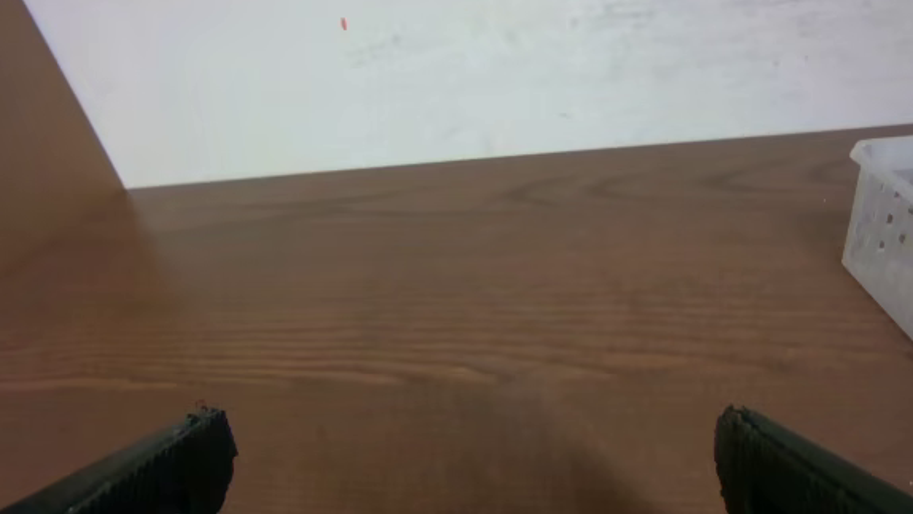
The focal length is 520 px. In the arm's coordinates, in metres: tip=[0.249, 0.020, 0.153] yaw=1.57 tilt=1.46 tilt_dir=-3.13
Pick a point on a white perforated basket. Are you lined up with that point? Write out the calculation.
White perforated basket: pixel (907, 253)
Spot straight below the gripper: below the image
Error right in the image ≈ 0.245 m
Error up in the image ≈ 0.187 m
Image right, in the arm's axes = (cos(yaw), sin(yaw)) = (cos(1.57), sin(1.57)) = (0.001, 1.000)
Image up, in the arm's axes = (-sin(yaw), cos(yaw)) = (-1.000, 0.001)
Move = error right · image right + error up · image up = 0.245 · (0.001, 1.000) + 0.187 · (-1.000, 0.001) = (-0.187, 0.245) m
New position = tip + move = (0.249, 0.020) + (-0.187, 0.245) = (0.062, 0.265) m
Length of the move = √((-0.187)² + 0.245²) = 0.308 m
Lined up (within 0.02 m)? 0.308 ≥ 0.02, so no
